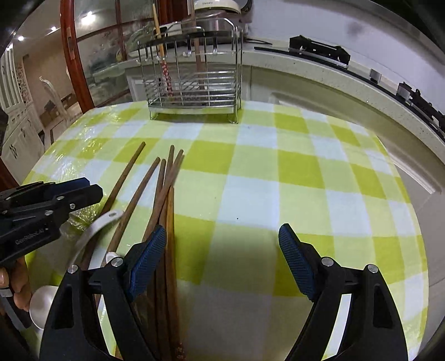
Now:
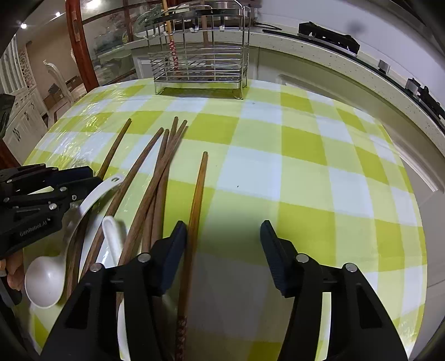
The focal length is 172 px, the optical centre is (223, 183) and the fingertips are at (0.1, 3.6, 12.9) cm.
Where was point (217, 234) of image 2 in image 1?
[219, 266]
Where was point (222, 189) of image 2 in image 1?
[222, 222]
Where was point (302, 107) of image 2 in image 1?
[297, 127]
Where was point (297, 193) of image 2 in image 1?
[296, 220]
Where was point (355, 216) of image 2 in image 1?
[353, 237]
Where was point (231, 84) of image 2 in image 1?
[225, 109]
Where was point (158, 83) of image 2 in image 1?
[153, 109]
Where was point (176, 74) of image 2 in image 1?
[170, 98]
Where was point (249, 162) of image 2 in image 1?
[248, 191]
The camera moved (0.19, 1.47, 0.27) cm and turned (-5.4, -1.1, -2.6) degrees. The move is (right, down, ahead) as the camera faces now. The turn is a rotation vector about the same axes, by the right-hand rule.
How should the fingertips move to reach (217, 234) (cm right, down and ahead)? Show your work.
Match in image 1: (219, 266)
Lens distortion: too large to triangulate
Depth ≈ 12.6 cm
Right of the camera = (x - centre x) * depth / focal length = (217 - 223) * 12.6 / 172 = -0.4 cm
Down from the camera = (y - centre y) * depth / focal length = (234 - 183) * 12.6 / 172 = 3.7 cm
Offset = (right, down, depth) - fingertips = (-0.4, 3.7, 12.6) - (0.1, 3.6, 12.9) = (-0.5, 0.1, -0.3) cm
Between the fingers? yes
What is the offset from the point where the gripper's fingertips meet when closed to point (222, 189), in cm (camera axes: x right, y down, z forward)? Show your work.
Match in image 1: (222, 222)
Lens distortion: small
With the camera's turn undone = (222, 222) rotated by (5.4, 1.1, 2.6) degrees = (224, 205)
Disparity in y = 205 - 189 = 16 px
Pixels from centre = 205 - 183 = 22 px
Depth = (focal length * move down - pixels from centre * move ahead) / disparity = (172 * 1.47 - 22 * 0.27) / 16 = (252.84 - 5.94) / 16 = 246.9 / 16 = 15.4 cm
Right of the camera = (x - centre x) * depth / focal length = (222 - 223) * 15.4 / 172 = -0.1 cm
Down from the camera = (y - centre y) * depth / focal length = (189 - 183) * 15.4 / 172 = 0.5 cm
Offset = (right, down, depth) - fingertips = (-0.1, 0.5, 15.4) - (0.1, 3.6, 12.9) = (-0.2, -3.1, 2.5) cm
Between the fingers? no
